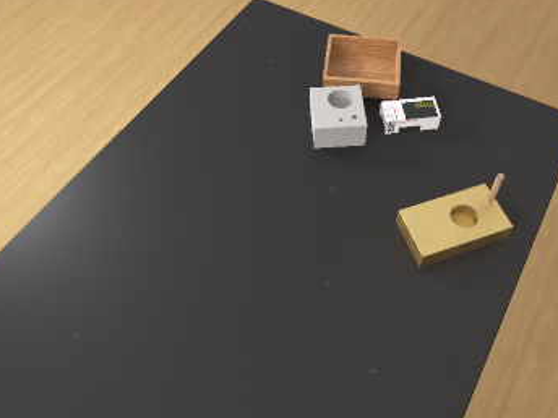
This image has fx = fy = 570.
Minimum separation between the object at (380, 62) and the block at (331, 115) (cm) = 1.8
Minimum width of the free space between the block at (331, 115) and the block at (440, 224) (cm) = 13.3
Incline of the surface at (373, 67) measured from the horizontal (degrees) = 0
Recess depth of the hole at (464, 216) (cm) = 2.0
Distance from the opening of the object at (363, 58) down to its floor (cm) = 2.8
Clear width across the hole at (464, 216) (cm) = 3.6
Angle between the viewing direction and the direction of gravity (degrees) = 33
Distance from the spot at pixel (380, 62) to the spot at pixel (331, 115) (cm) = 17.5
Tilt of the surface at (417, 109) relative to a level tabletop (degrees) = 1
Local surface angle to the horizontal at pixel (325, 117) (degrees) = 0
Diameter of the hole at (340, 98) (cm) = 3.7
